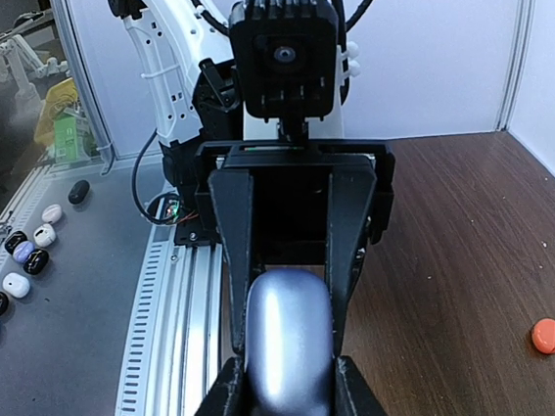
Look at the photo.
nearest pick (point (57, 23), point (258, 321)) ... point (258, 321)
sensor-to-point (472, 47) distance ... 0.612 m
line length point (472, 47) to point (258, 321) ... 0.799 m
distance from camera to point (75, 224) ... 0.569 m
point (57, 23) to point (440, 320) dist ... 0.838 m
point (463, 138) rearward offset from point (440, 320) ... 0.311 m
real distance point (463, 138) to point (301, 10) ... 0.740 m
